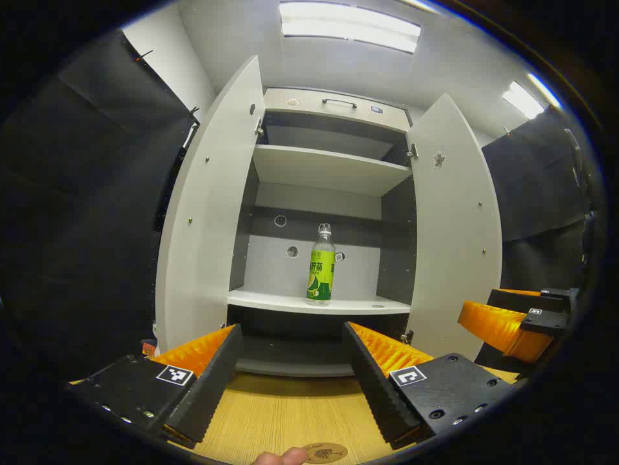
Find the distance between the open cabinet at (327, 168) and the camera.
23.6 inches
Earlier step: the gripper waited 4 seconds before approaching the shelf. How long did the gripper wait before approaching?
It waited 4 seconds.
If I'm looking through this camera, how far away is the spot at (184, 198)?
7.6 inches
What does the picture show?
A fisheye view shows black and orange gripper jaws in front of an open pale cabinet with a green-labelled bottle on a shelf.
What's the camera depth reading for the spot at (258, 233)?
27.4 inches
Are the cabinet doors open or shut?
Wide open
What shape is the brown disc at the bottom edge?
It looks oval from this angle.
